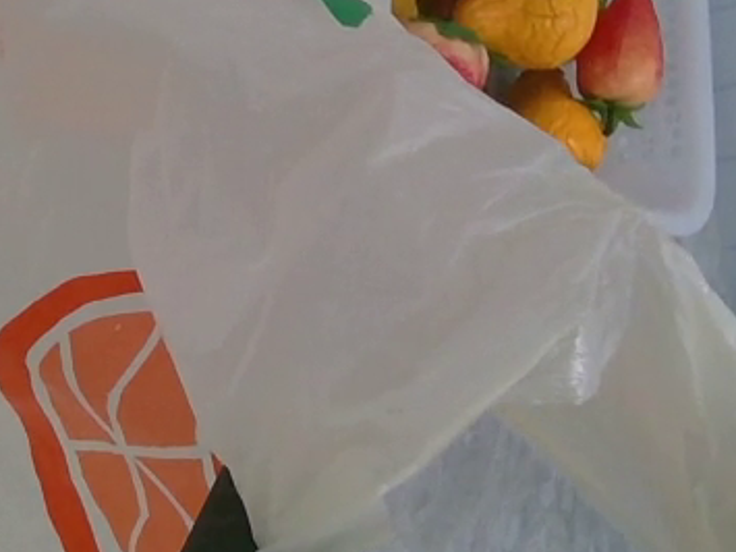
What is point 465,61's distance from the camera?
388 mm

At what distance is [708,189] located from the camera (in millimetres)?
492

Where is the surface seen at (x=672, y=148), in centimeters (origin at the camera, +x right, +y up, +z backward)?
(17.8, 7.6, -50.1)

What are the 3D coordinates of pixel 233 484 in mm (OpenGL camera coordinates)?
(-13, -21, -81)

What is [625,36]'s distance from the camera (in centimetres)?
47.3

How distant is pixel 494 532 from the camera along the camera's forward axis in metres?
0.52

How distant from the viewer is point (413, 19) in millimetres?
400

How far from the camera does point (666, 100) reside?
0.51m

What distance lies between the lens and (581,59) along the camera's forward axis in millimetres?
485

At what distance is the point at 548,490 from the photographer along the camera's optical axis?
1.814 ft

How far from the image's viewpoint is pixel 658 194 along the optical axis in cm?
49.4

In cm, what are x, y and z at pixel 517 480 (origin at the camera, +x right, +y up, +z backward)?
(9.1, -12.6, -53.4)
